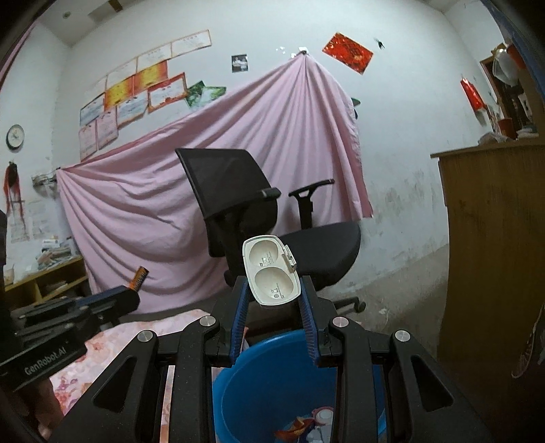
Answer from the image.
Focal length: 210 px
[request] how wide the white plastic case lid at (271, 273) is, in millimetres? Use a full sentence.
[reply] The real width of the white plastic case lid at (271, 273) is roughly 30 millimetres.
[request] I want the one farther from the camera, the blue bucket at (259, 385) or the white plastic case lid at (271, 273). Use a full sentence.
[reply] Between the blue bucket at (259, 385) and the white plastic case lid at (271, 273), the object deeper in the scene is the blue bucket.
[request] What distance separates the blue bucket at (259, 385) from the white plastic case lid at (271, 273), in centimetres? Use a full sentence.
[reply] Going straight from the blue bucket at (259, 385) to the white plastic case lid at (271, 273) covers 31.5 centimetres.
